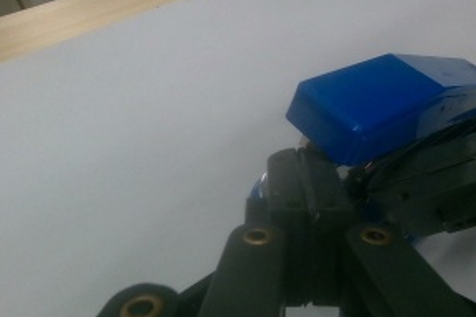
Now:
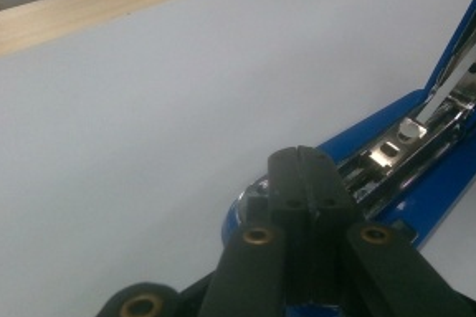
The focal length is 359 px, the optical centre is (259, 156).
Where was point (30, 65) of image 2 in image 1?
[65, 57]
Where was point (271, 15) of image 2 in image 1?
[292, 8]
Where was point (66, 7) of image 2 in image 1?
[97, 1]
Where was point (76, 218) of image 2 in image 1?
[110, 198]
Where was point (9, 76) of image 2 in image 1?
[46, 68]
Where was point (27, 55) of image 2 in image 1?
[62, 48]
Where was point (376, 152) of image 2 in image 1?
moved
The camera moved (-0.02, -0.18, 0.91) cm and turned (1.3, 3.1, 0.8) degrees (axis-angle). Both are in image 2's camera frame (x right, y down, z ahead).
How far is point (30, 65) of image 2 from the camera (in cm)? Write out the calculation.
Match in image 1: (65, 57)
Lens distortion: small
Without the rotation = (65, 57) rotated by (-1.3, -3.1, -0.8) degrees = (39, 66)
Shift in x = 39 - 30 = 9 px, too small to triangulate
Estimated depth ≈ 19.6 cm
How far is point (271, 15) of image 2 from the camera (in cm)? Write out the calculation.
Match in image 1: (292, 8)
Lens distortion: small
Without the rotation = (292, 8) rotated by (-1.3, -3.1, -0.8) degrees = (270, 18)
Shift in y = 18 - 15 = 3 px, too small to triangulate
Estimated depth ≈ 24.7 cm
